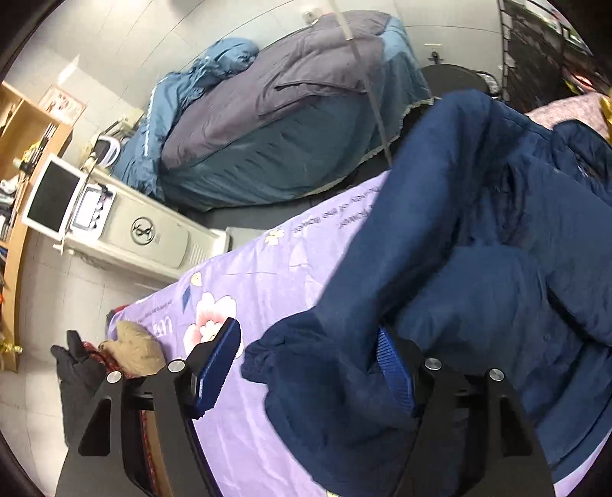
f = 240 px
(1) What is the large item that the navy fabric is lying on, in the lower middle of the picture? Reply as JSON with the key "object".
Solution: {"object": "bed"}
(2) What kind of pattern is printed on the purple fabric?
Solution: flowers and lettering
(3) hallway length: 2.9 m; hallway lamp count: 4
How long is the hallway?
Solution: 2.9 m
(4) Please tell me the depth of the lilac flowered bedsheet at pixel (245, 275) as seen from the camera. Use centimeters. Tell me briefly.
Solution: Somewhere near 40.5 cm.
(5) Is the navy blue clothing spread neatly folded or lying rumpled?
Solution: lying rumpled
